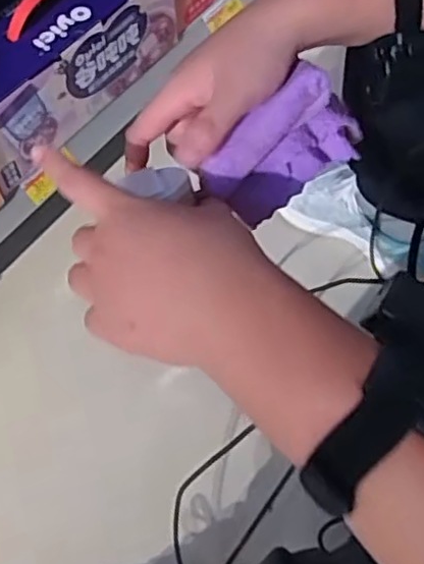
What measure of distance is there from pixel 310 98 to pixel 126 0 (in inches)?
17.03

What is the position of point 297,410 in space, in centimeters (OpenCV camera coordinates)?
(3.4, 5.0, 29.4)

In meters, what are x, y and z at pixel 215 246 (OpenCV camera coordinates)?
(0.001, -0.019, 0.332)

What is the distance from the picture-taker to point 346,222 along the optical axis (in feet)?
2.99

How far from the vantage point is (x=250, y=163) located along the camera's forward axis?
0.42 m

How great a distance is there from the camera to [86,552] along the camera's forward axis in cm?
81.7

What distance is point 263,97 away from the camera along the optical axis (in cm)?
41.8

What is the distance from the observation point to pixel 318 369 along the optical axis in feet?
0.96

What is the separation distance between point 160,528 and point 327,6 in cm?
63.5

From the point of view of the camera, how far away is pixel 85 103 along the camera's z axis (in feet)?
2.63

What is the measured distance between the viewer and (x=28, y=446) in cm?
88.4

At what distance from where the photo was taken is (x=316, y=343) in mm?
299

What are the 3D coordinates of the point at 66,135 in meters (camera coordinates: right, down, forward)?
(-0.186, -0.188, 0.816)

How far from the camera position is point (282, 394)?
0.30m
